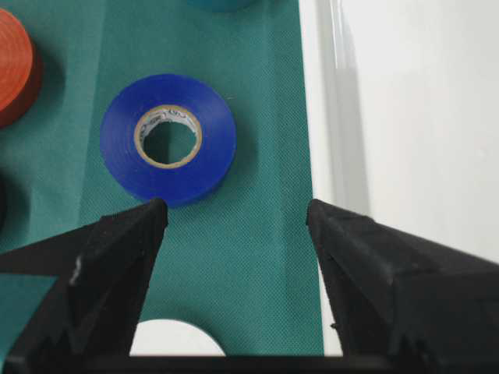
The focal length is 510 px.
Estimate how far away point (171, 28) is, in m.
0.31
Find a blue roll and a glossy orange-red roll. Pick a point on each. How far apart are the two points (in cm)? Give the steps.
Blue roll: at (154, 100), depth ≈ 27.9 cm
Glossy orange-red roll: at (21, 66), depth ≈ 27.9 cm
Offset in the image plane ≈ 7.6 cm
Depth offset = 27.9 - 27.9 = 0.0 cm
Total distance = √(offset in the image plane² + depth offset²) = √(7.6² + 0.0²) = 7.6 cm
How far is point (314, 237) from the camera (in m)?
0.15
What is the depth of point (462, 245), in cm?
29.1
